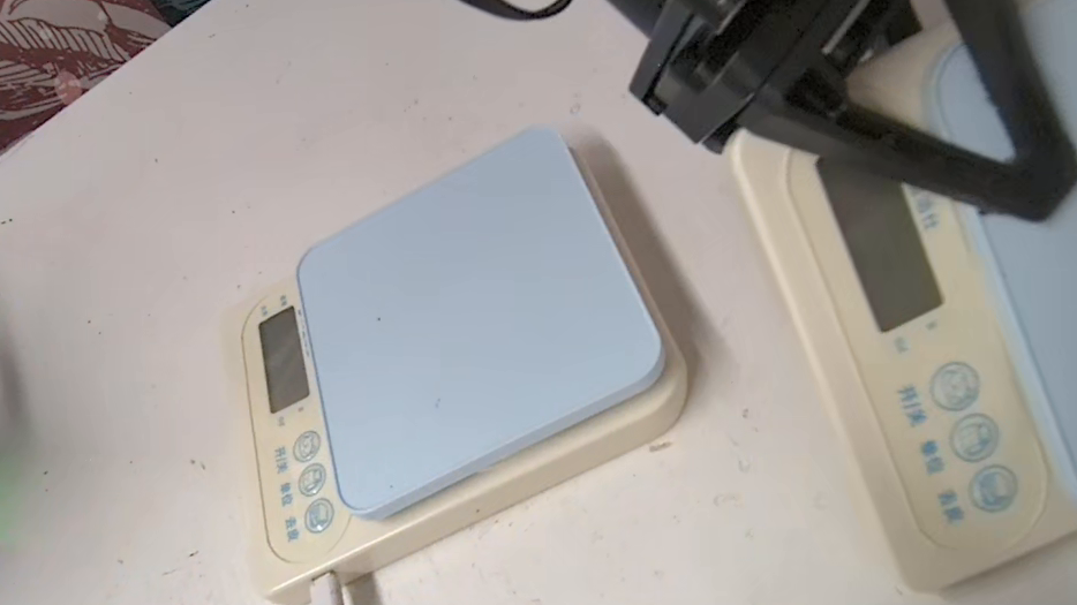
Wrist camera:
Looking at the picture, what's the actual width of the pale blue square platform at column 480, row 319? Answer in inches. 4.8 in
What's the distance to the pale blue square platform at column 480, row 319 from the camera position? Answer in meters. About 0.286 m.
